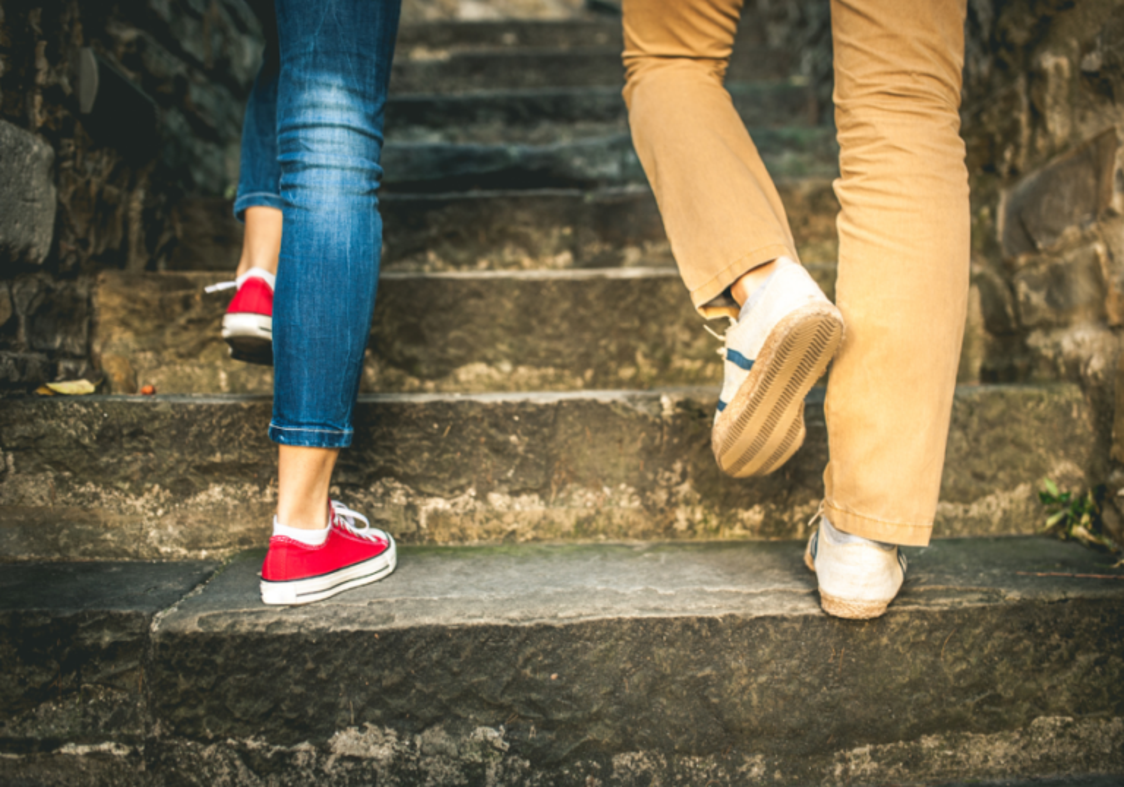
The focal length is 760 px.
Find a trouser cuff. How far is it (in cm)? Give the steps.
Location: (878, 527)
Edges: (824, 514), (928, 540)
Apparent span = √((928 - 824)² + (540 - 514)²) = 107 px
Real span ≈ 13.3 cm
Distance = focal length × real span / apparent span = 760 × 13.3 / 107 = 94.5 cm
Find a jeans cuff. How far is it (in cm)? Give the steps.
Location: (311, 436)
Edges: (270, 433), (350, 439)
Apparent span = √((350 - 270)² + (439 - 433)²) = 80 px
Real span ≈ 10.8 cm
Distance = focal length × real span / apparent span = 760 × 10.8 / 80 = 102.6 cm
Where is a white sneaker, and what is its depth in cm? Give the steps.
Location: (773, 372)
Edges: (738, 477), (805, 272)
Apparent span = √((805 - 738)² + (477 - 272)²) = 216 px
Real span ≈ 27.1 cm
Distance = focal length × real span / apparent span = 760 × 27.1 / 216 = 95.4 cm
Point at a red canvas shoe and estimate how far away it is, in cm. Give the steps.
Location: (327, 560)
Edges: (262, 584), (392, 539)
Apparent span = √((392 - 262)² + (584 - 539)²) = 138 px
Real span ≈ 19.5 cm
Distance = focal length × real span / apparent span = 760 × 19.5 / 138 = 107.4 cm
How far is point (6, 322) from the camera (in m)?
1.316
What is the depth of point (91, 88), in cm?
148.3
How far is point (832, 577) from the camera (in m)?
0.984
